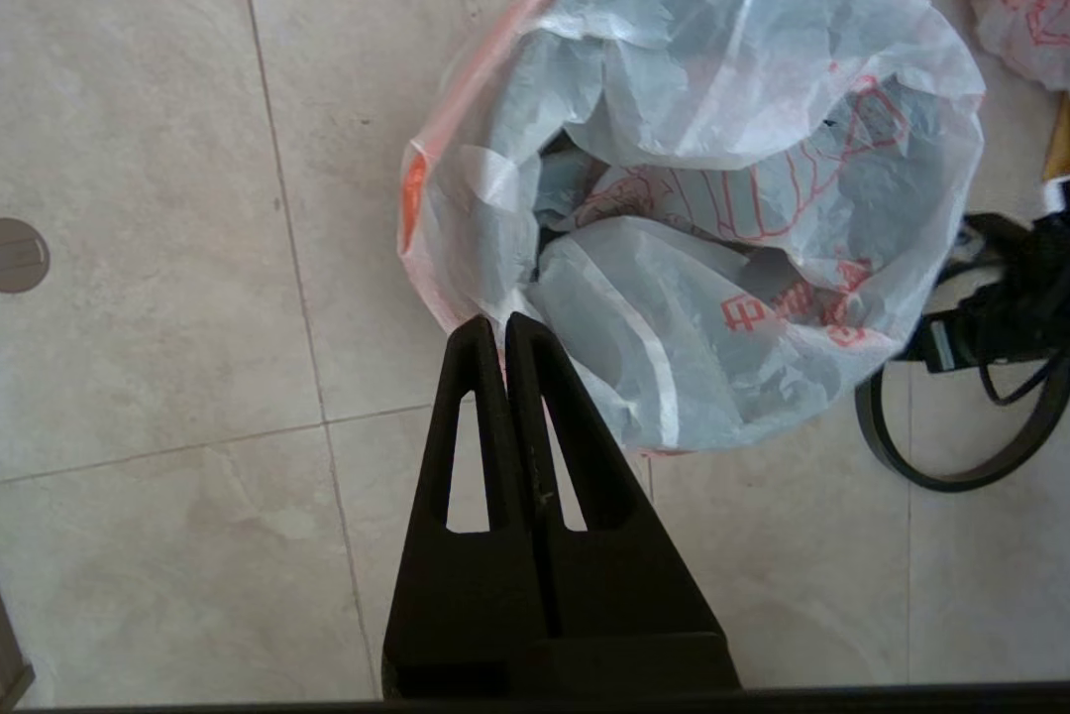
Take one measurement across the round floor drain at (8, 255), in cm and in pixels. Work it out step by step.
Actual span: about 6.1 cm
Edges: (8, 217), (8, 294)
Span in the image = 294 - 217 = 77 px
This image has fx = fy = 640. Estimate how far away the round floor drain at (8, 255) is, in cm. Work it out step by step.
Depth = focal length * actual span / span in the image = 640 * 6.1 / 77 = 50.7 cm
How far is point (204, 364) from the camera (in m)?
0.558
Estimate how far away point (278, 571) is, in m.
0.601
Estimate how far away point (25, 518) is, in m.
0.556
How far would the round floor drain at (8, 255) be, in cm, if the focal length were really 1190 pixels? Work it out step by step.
Depth = focal length * actual span / span in the image = 1190 * 6.1 / 77 = 94.3 cm
